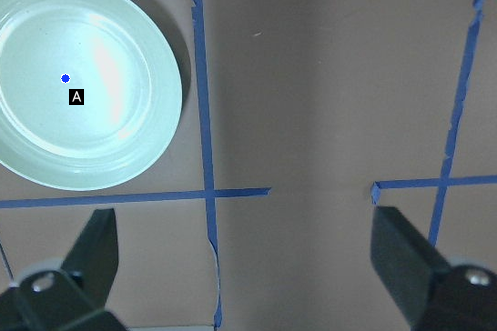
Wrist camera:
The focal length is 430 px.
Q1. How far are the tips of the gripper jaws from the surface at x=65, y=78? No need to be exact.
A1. 27 centimetres.

